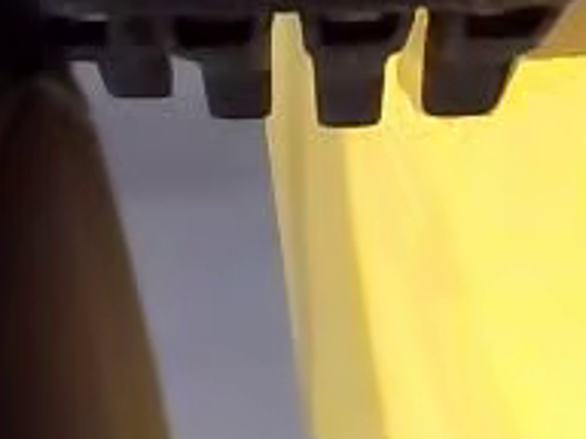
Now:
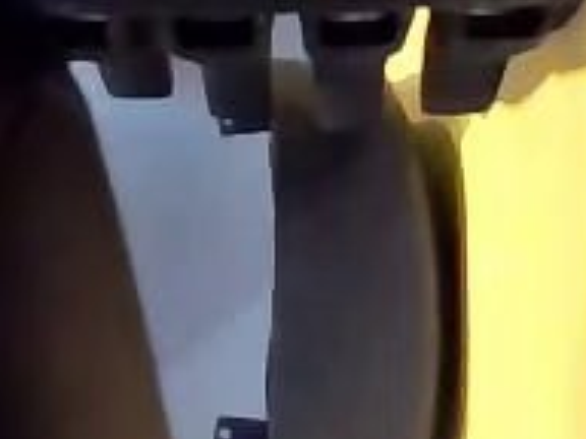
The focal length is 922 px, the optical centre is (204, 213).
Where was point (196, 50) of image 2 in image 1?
on the gripper
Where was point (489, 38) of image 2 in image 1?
on the gripper
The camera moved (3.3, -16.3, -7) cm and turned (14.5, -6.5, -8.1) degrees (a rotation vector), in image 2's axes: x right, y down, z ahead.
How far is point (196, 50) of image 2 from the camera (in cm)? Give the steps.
Same point in image 1: it moves with the camera, so can't triangulate
Depth ≈ 12.6 cm
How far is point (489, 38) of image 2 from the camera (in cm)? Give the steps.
Same point in image 1: it moves with the camera, so can't triangulate
Depth ≈ 12.5 cm
